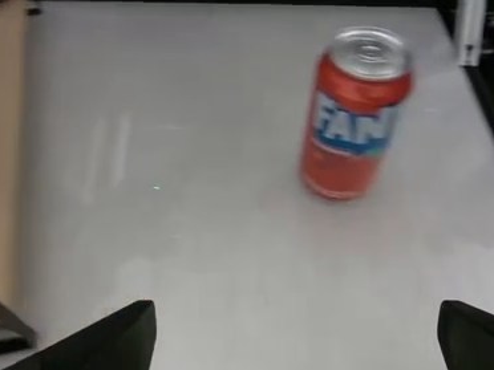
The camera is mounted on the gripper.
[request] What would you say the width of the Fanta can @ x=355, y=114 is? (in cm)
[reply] About 5.8 centimeters.
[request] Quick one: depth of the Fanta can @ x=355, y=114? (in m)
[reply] Estimated at 0.275 meters.
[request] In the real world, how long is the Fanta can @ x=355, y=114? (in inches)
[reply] Estimated 4.9 inches.
